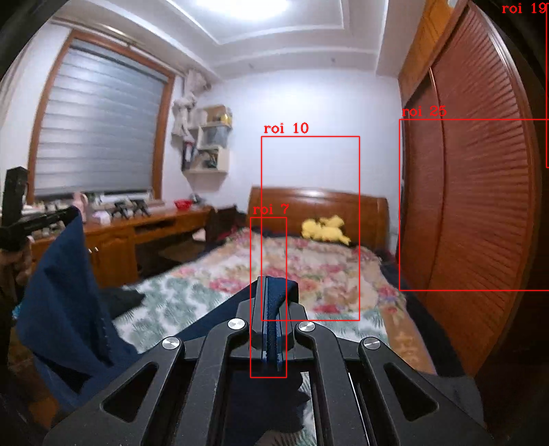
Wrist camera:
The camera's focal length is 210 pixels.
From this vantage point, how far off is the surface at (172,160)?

It's about 2.2 metres away.

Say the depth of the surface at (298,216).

It's 2.2 metres away.

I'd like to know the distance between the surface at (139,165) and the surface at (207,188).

~1.0 metres

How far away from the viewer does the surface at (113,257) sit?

1.2 metres from the camera.

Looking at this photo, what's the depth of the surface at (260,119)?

I'd estimate 2.3 metres.

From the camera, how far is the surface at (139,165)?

1.8 metres or so.

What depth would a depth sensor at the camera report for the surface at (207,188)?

It's 2.6 metres away.

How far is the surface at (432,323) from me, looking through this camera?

Estimated at 0.6 metres.

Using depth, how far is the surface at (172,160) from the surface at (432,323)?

My estimate is 2.7 metres.

